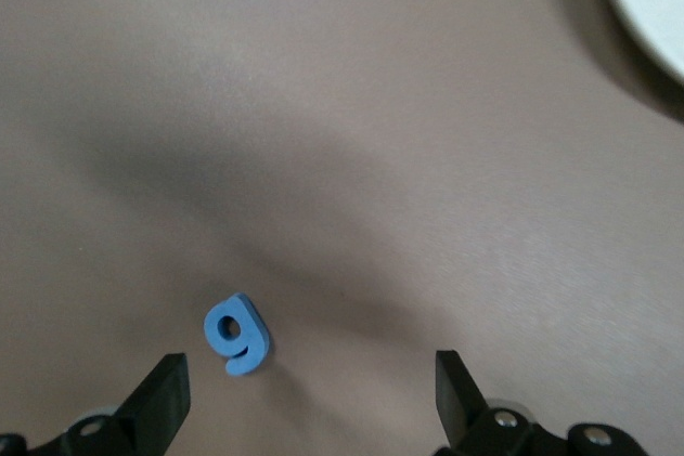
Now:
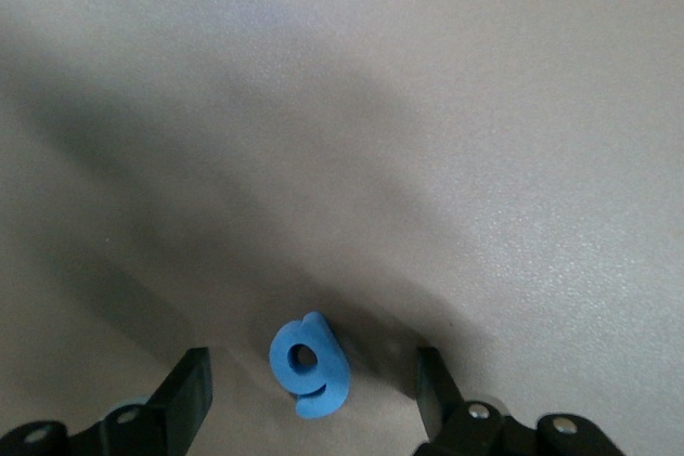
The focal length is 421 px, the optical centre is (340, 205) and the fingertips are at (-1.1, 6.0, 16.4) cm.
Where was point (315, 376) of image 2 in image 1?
[239, 341]
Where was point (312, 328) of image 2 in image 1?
[236, 303]
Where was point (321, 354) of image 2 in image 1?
[243, 323]
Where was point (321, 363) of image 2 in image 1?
[243, 330]
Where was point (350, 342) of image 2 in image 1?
[270, 312]
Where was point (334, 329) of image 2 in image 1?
[254, 303]
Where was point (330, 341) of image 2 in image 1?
[249, 312]
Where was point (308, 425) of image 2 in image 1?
[236, 379]
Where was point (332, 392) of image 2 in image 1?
[253, 352]
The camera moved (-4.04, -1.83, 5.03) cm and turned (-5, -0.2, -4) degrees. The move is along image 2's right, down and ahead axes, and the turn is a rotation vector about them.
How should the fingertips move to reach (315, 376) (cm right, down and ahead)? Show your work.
In image 1: (239, 341)
Lens distortion: small
With the camera's turn undone = (239, 341) rotated by (5, 0.2, 4) degrees = (235, 294)
Disparity in y = 294 - 376 = -82 px
Pixels from centre = 294 - 205 = 89 px
Depth = (focal length · move down - pixels from centre · move ahead) / disparity = (421 · (-1.83) - 89 · 5.03) / (-82) = (-770.43 - 447.67) / (-82) = -1218.1 / (-82) = 14.9 cm
Right of the camera = (x - centre x) · depth / focal length = (315 - 340) · 14.9 / 421 = -0.9 cm
Down from the camera = (y - centre y) · depth / focal length = (376 - 205) · 14.9 / 421 = 6.1 cm
From the fingertips = (right, down, depth) - fingertips = (-0.9, 6.1, 14.9) - (-1.1, 6.0, 16.4) = (0.2, 0.1, -1.5) cm
Between the fingers? yes
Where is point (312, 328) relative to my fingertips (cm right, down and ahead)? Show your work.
In image 1: (236, 303)
Lens distortion: small
With the camera's turn undone = (236, 303) rotated by (5, 0.2, 4) degrees = (234, 258)
Disparity in x = 234 - 312 = -78 px
Pixels from centre = 234 - 340 = -106 px
Depth = (focal length · move right - pixels from centre · move ahead) / disparity = (421 · (-4.04) - (-106) · 5.03) / (-78) = (-1700.84 - (-533.18)) / (-78) = -1167.66 / (-78) = 15.0 cm
Right of the camera = (x - centre x) · depth / focal length = (312 - 340) · 15.0 / 421 = -1.0 cm
Down from the camera = (y - centre y) · depth / focal length = (328 - 205) · 15.0 / 421 = 4.4 cm
From the fingertips = (right, down, depth) - fingertips = (-1.0, 4.4, 15.0) - (-1.1, 6.0, 16.4) = (0.1, -1.6, -1.4) cm
Between the fingers? maybe
